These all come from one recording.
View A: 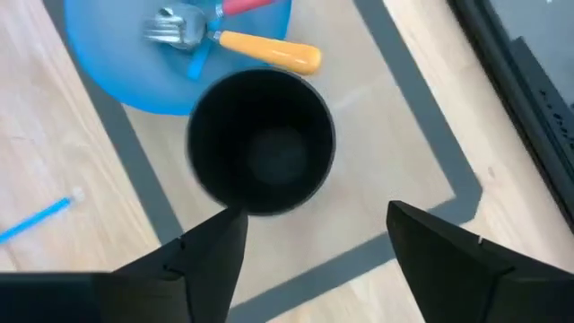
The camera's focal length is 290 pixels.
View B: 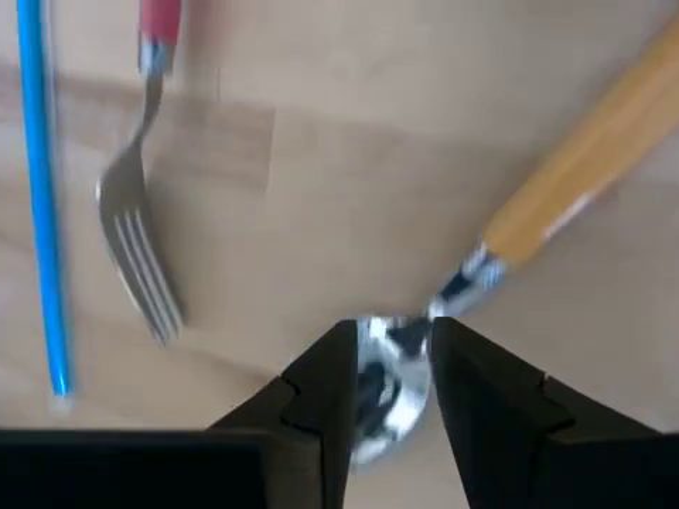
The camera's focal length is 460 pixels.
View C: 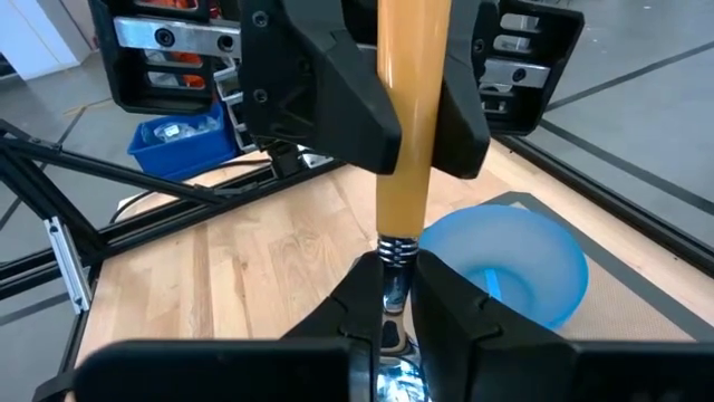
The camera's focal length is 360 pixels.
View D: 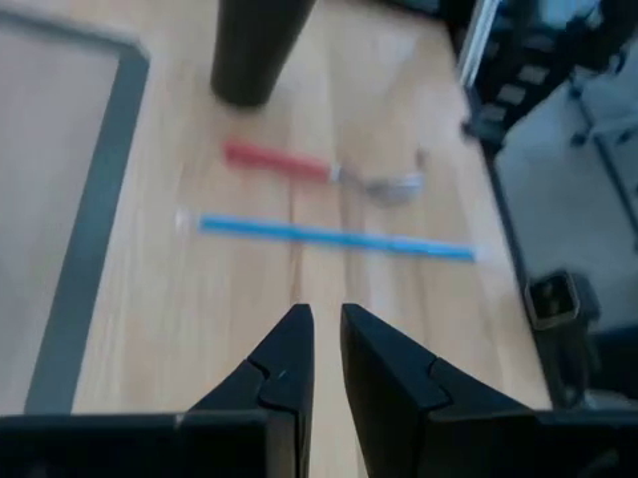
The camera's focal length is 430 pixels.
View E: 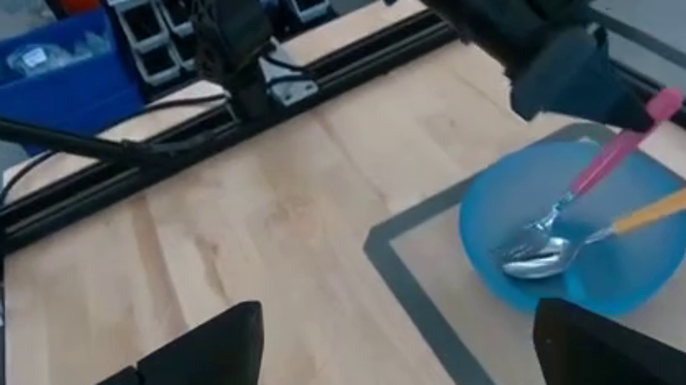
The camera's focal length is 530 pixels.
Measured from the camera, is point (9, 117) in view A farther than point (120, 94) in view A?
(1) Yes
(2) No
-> (1) Yes
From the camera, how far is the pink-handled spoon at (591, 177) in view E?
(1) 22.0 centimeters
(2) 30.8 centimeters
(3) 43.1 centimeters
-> (3) 43.1 centimeters
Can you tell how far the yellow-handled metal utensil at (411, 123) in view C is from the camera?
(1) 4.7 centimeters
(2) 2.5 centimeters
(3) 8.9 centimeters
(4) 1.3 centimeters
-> (3) 8.9 centimeters
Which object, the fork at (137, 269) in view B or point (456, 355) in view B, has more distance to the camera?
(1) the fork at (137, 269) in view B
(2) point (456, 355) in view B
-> (1) the fork at (137, 269) in view B
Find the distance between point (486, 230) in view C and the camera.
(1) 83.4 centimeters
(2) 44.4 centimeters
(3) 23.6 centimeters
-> (2) 44.4 centimeters
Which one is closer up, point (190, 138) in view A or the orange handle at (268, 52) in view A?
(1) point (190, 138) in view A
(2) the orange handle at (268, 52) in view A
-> (1) point (190, 138) in view A
